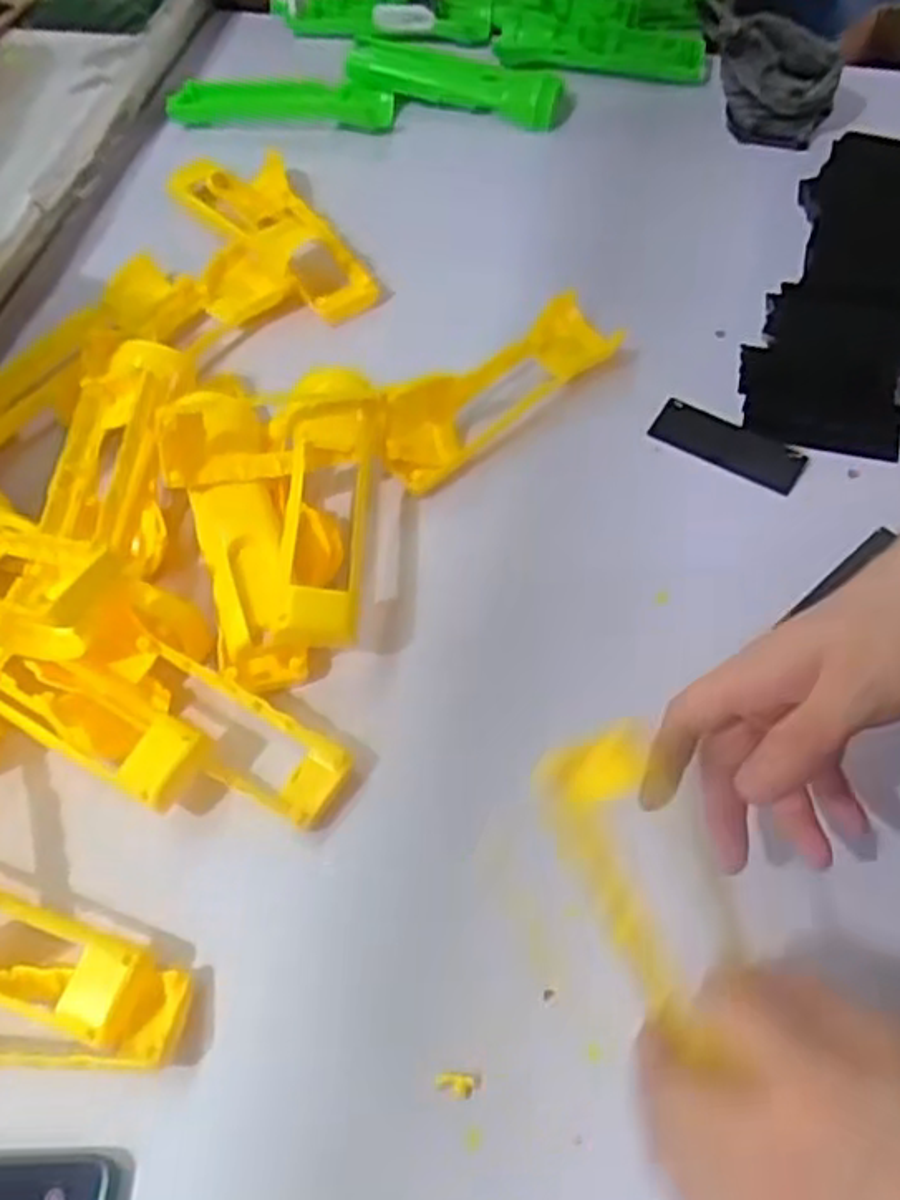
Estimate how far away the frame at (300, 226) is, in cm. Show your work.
Edge pixels: (170, 179), (380, 300)
Actual size ≈ 15.9 cm
Apparent size = √((380 − 170)² + (300 − 179)²) = 242 px
Focal length ≈ 1030 px
Depth = focal length × actual size ÷ apparent size = 1030 × 15.9 ÷ 242 = 67.7 cm
